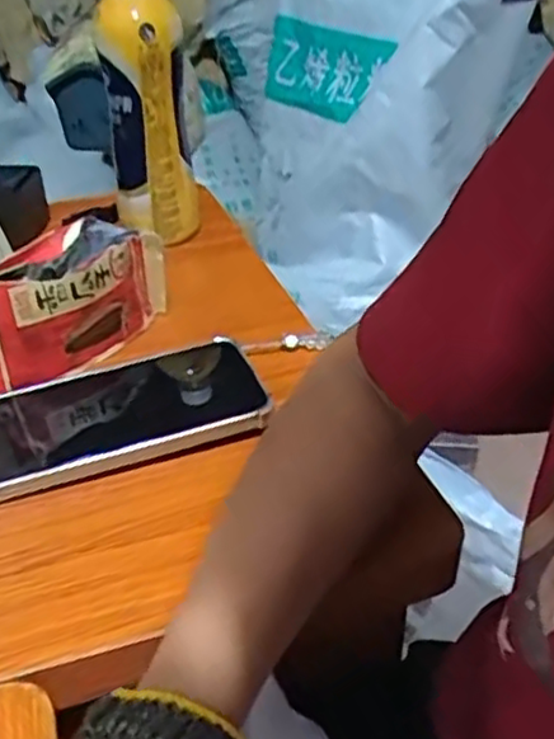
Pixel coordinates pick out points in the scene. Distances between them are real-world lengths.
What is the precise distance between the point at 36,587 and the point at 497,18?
83.2 centimetres

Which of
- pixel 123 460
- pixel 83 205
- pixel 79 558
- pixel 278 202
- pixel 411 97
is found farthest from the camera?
pixel 278 202

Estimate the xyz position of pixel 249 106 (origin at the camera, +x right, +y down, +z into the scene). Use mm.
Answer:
(-66, -630, 1925)

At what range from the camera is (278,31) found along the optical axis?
1092 millimetres

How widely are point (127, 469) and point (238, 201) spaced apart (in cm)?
138.2

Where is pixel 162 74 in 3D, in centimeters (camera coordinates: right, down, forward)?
(-8.1, -20.7, 56.4)

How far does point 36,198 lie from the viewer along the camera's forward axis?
2.274 feet

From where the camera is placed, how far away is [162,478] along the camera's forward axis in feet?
1.404

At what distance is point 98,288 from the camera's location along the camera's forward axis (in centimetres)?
48.5

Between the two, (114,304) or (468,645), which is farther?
(114,304)

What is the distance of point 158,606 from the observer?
1.172 ft

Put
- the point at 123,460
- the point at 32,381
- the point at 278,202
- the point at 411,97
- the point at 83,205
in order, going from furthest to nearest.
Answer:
the point at 278,202 > the point at 411,97 > the point at 83,205 > the point at 32,381 > the point at 123,460

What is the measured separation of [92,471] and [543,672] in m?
0.236

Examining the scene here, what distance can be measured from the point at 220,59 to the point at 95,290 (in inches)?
55.48

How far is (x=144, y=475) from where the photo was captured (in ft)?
1.402

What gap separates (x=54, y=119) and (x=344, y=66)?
0.798m

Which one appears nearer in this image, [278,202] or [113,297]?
[113,297]

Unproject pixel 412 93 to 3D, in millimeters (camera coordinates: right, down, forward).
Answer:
(153, -314, 921)

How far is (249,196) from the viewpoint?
176.1cm

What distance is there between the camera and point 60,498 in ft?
1.355

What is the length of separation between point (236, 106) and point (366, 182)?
3.174 ft

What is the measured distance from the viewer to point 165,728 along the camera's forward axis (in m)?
0.251

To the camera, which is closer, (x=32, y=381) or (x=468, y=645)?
(x=468, y=645)
